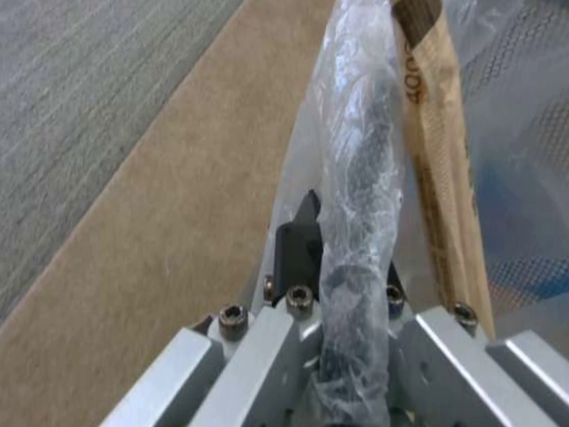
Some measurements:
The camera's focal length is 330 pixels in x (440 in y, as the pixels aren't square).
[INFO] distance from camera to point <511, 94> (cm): 13.7
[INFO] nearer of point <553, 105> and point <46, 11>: point <553, 105>
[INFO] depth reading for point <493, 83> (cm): 13.5
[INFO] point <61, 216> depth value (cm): 47.5
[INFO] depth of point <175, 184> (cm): 52.0
